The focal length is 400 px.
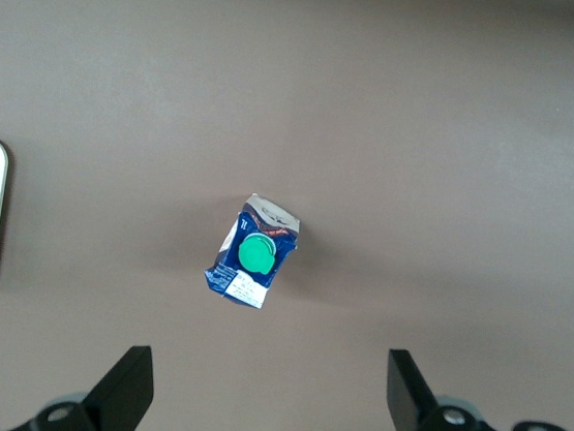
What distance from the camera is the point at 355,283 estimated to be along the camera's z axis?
1.849 ft

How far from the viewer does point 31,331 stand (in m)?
0.589

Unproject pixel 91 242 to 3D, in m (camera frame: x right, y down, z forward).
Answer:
(-0.274, 0.038, 0.570)

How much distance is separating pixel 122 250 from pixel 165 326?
124mm

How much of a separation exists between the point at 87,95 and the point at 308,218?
0.343 metres

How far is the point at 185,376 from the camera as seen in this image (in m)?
0.589

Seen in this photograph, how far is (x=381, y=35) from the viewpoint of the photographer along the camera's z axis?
1.711 feet

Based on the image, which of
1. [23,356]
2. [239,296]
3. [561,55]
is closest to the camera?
[239,296]

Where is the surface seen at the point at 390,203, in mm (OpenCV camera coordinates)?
(143, -17, 548)

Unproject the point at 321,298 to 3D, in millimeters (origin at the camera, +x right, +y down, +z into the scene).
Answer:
(49, 117, 568)

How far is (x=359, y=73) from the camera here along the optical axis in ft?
1.734

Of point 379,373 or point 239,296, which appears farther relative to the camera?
point 379,373

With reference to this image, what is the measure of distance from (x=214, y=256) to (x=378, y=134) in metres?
0.281

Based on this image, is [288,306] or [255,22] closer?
[255,22]

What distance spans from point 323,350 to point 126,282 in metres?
0.297

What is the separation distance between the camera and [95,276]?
1.888 feet

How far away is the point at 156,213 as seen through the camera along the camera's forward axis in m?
0.561

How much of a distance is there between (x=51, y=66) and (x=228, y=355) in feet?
1.528

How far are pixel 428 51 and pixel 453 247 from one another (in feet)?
0.883

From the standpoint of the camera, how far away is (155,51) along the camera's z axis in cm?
53.4

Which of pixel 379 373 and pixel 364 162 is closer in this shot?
pixel 364 162

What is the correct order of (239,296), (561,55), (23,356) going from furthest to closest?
1. (23,356)
2. (561,55)
3. (239,296)

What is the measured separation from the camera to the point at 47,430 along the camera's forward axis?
102mm
